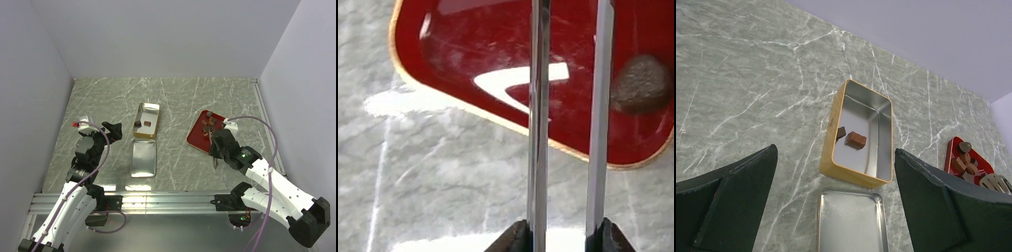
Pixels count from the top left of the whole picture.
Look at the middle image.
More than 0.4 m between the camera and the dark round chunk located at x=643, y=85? no
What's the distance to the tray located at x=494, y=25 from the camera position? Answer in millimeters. I'd estimate 263 mm.
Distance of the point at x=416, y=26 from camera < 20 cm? no
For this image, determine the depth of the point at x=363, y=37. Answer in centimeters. Roughly 29.5 cm from the viewpoint.
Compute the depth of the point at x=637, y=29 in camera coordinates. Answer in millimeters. It's roughly 234 mm from the lens.
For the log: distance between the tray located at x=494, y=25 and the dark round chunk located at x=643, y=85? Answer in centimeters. Somewhere around 9.4 cm.
